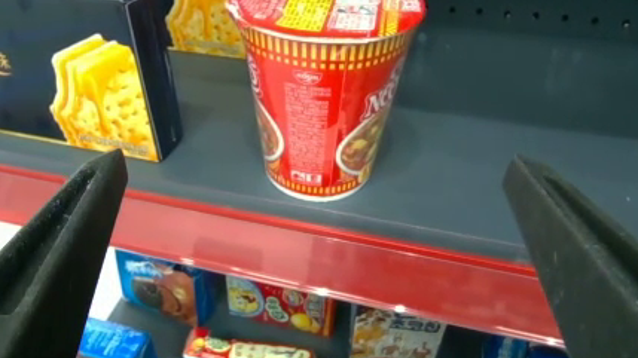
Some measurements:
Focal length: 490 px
[request] Are the camera and the noodle cup @ (329, 79) separated by more than 90 mm? True or false?
[reply] True.
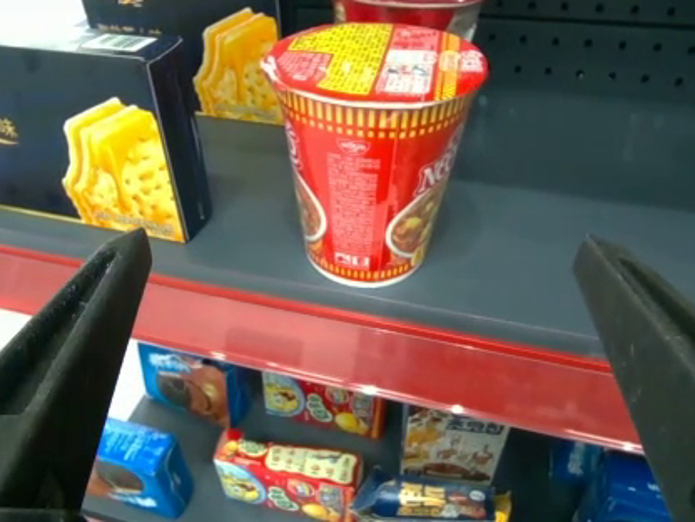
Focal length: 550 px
[request] Are the camera and pixel (167, 420) separated by more than 300 mm? True or false?
[reply] True.
